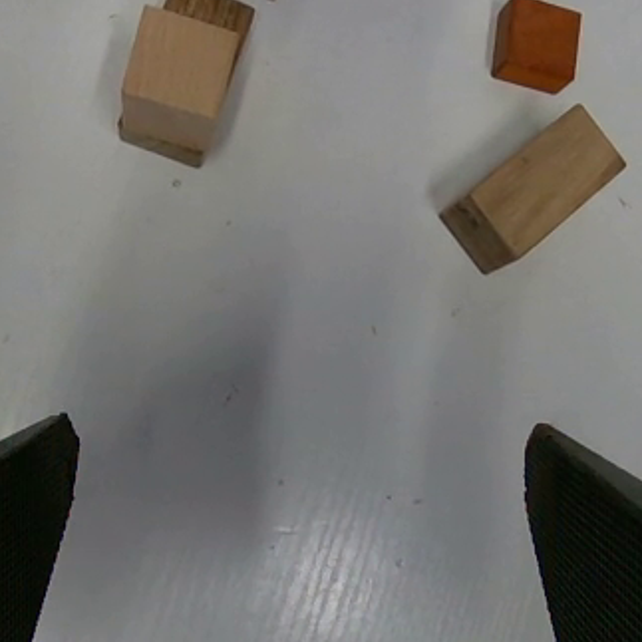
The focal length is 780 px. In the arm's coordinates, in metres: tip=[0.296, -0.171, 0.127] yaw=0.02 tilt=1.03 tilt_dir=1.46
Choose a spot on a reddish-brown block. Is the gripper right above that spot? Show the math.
Reddish-brown block: pixel (539, 34)
Spot straight below the gripper: (237, 445)
Offset right in the picture ≈ 0.112 m
Offset up in the picture ≈ 0.160 m
Picture right, in the arm's axes = (cos(yaw), sin(yaw)) = (cos(0.02), sin(0.02)) = (1.000, 0.020)
Picture up, in the arm's axes = (-sin(yaw), cos(yaw)) = (-0.020, 1.000)
Move = offset right × picture right + offset up × picture up = 0.112 × (1.000, 0.020) + 0.160 × (-0.020, 1.000) = (0.109, 0.162) m
New position = tip + move = (0.296, -0.171) + (0.109, 0.162) = (0.405, -0.009) m
Distance to move = √(0.109² + 0.162²) = 0.195 m
Lined up (within 0.02 m)? 0.195 ≥ 0.02, so no
